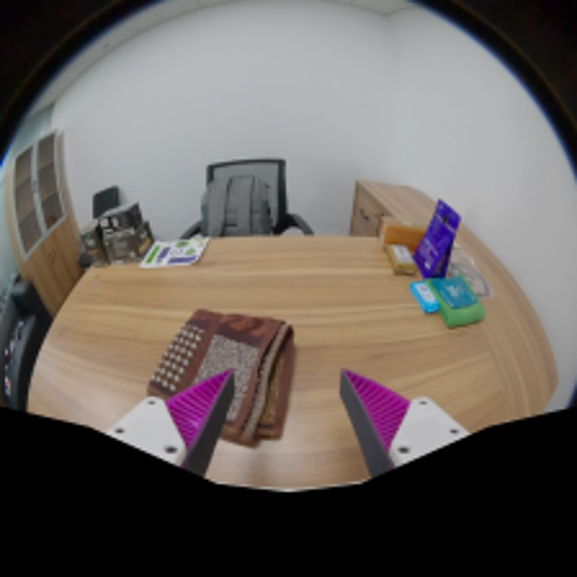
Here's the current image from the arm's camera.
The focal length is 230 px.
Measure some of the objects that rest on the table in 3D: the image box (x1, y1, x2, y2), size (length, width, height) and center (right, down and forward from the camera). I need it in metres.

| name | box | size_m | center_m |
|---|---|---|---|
| brown folded cloth | [147, 309, 294, 446] | [0.189, 0.178, 0.054] | [-0.087, 0.122, 0.296] |

